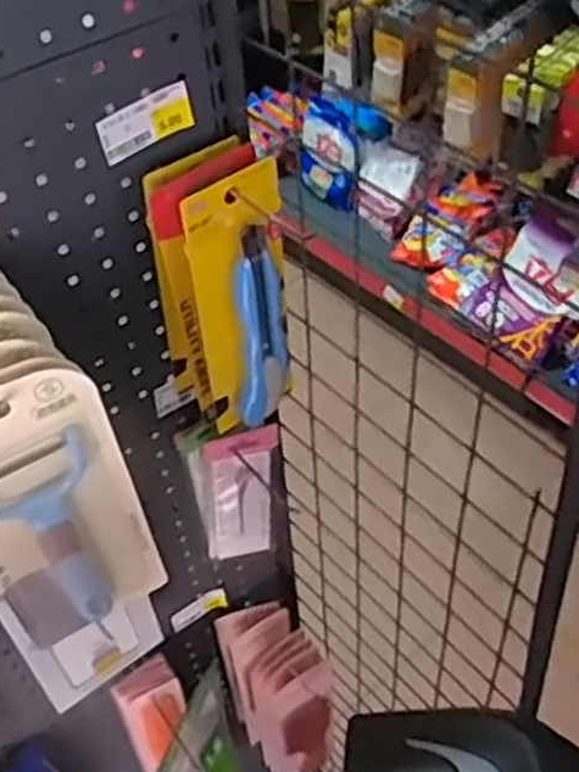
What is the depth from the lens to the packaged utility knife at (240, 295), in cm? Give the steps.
Opposite edges: (228, 175), (248, 426)
Physical span across the line of sight ≈ 16.6 cm
Apparent span = √((248 - 228)² + (426 - 175)²) = 252 px
Focal length ≈ 880 px
Depth = focal length × physical span / apparent span = 880 × 16.6 / 252 = 58.0 cm
